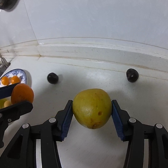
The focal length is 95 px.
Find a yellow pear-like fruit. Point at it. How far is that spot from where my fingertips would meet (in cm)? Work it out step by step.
Where the fingertips would meet: at (92, 102), depth: about 12.9 cm
Yellow pear-like fruit: at (92, 108), depth: about 9.2 cm
Forward = object depth - fingertip depth = 9.2 - 12.9 = -3.7 cm
Right of the fingertips: about -0.1 cm
Down from the fingertips: about -0.5 cm
Total distance = sqrt(forward^2 + right^2 + down^2) = sqrt((-3.7)^2 + (-0.1)^2 + (-0.5)^2) = 3.7 cm
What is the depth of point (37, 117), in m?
0.164
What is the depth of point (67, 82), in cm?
22.1
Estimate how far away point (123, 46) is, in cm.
21.5
